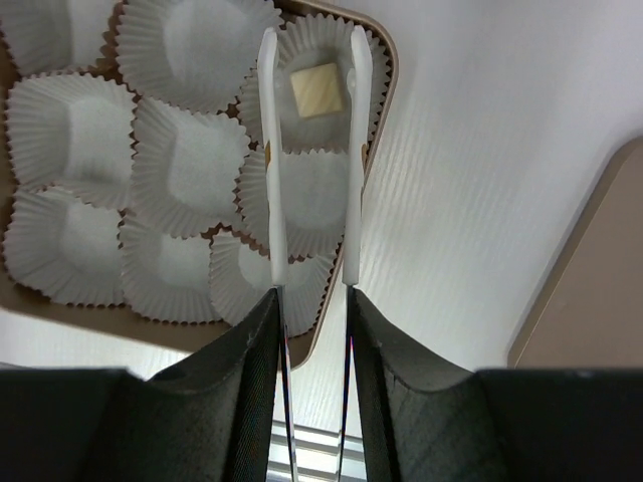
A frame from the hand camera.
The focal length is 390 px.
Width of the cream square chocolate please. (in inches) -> 0.9 inches
